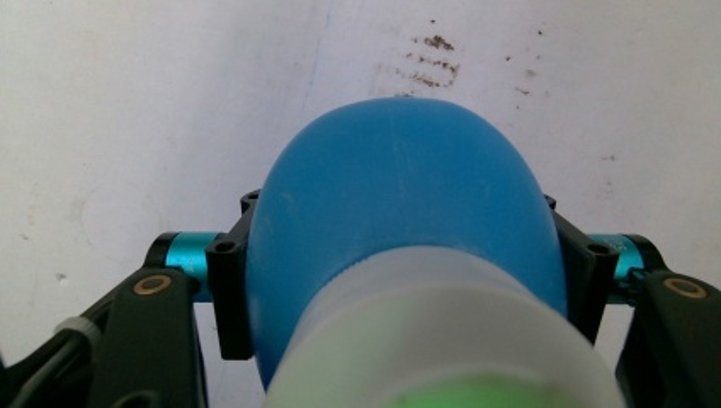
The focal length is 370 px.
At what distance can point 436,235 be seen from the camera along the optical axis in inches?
3.20

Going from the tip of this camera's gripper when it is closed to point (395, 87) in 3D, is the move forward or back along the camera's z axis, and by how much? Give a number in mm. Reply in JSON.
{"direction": "forward", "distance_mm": 94}

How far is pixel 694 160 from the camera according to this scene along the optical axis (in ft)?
0.694

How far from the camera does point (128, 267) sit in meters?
0.226

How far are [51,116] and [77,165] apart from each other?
0.101 feet

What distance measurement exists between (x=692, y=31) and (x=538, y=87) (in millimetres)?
87

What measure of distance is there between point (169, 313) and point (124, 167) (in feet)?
0.592

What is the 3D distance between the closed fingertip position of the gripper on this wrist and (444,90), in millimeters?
124

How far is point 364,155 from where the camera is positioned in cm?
9.0

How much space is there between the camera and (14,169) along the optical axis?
218 mm

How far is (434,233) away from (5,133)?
264 millimetres

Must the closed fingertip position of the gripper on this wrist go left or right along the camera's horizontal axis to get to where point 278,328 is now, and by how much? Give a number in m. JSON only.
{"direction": "left", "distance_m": 0.028}

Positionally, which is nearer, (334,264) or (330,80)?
(334,264)

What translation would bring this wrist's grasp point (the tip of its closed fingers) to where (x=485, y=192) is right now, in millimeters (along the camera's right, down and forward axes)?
(20, -10, -26)

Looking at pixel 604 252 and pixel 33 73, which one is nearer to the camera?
pixel 604 252

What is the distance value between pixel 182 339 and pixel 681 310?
0.099m

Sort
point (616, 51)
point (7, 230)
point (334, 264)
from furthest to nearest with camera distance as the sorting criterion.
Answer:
point (7, 230) > point (616, 51) > point (334, 264)

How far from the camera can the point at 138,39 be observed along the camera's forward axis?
206 mm

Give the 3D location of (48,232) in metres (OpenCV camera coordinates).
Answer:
(-0.191, 0.017, 0.224)

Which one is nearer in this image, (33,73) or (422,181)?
(422,181)

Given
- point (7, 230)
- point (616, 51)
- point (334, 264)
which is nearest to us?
point (334, 264)

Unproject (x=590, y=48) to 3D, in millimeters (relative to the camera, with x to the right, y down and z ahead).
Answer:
(128, -86, 203)

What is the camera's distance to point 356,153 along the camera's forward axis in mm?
90

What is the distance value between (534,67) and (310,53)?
126mm

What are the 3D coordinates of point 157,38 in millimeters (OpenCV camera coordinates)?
(-114, -93, 205)

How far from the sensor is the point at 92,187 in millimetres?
219

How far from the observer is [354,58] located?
0.206 metres
